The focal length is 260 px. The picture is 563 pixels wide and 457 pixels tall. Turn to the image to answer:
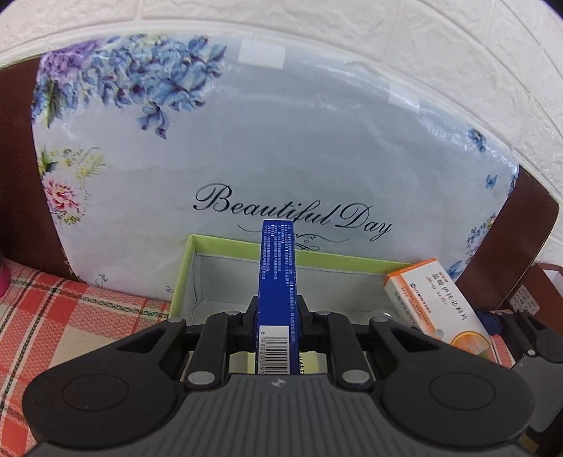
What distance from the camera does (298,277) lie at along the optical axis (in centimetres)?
24.8

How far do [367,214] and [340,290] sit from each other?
0.089 metres

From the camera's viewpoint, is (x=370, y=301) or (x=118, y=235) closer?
(x=118, y=235)

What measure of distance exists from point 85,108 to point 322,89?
0.173 metres

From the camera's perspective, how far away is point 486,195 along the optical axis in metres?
0.211

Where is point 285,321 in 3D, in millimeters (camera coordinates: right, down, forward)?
(3, 36, 109)

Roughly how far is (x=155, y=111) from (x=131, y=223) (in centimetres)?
10.1

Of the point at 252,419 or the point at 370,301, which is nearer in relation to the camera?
the point at 252,419

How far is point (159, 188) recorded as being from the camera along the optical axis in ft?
0.612

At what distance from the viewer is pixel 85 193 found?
0.178 m

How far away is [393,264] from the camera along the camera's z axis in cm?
25.0

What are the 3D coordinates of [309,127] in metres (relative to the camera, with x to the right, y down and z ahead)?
(0.022, -0.077, 0.169)

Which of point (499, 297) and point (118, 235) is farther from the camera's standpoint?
point (499, 297)

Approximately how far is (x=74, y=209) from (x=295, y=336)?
0.728 feet

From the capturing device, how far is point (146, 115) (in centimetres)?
15.1

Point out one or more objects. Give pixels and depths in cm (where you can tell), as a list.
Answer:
- red plaid cloth [70, 316]: 20.6 cm
- blue medicine box [276, 281]
- green-rimmed open box [246, 246]: 22.6 cm

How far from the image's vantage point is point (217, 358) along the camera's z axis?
7.0 cm

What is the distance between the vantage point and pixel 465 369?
0.172 ft
